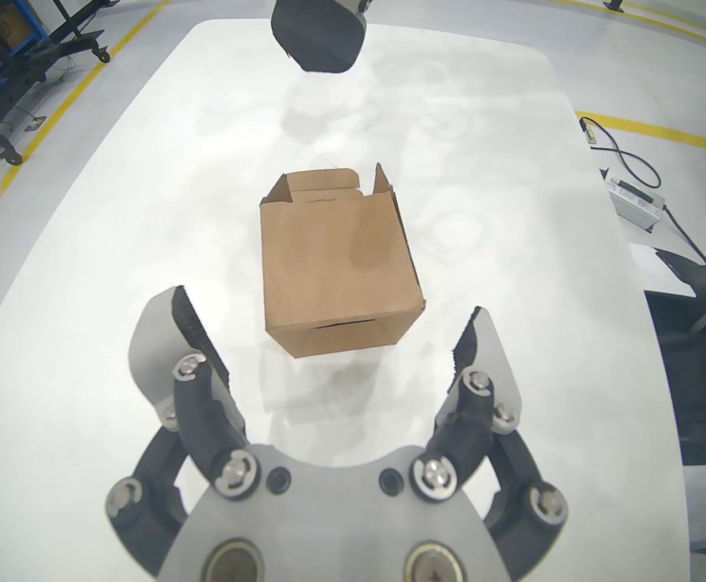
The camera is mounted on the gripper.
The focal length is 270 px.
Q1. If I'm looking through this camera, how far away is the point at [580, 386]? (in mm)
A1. approximately 194 mm

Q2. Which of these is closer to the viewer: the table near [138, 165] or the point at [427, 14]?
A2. the table near [138, 165]

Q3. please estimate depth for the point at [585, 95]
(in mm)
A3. approximately 1295 mm

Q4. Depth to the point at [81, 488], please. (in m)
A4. approximately 0.163 m

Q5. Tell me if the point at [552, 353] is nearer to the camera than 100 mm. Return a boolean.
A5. false

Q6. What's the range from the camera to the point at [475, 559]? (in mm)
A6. approximately 46 mm

